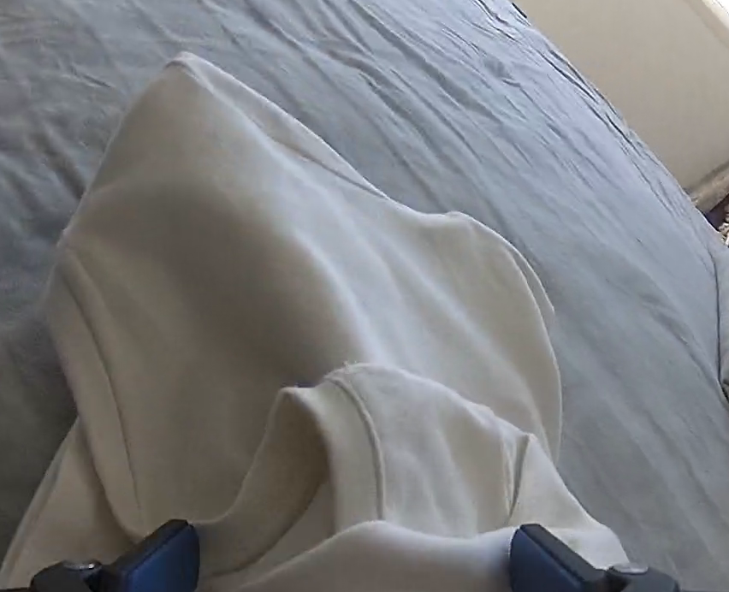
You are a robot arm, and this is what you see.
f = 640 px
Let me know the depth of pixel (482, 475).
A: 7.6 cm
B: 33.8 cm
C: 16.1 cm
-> C
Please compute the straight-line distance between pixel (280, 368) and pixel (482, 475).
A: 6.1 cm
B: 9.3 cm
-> A
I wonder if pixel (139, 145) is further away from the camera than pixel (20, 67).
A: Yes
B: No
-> B
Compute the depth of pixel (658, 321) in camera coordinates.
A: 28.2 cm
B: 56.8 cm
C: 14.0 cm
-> B
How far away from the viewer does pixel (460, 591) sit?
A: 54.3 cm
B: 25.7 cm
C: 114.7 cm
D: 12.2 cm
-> D
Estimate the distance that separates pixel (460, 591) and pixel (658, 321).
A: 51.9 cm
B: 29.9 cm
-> A
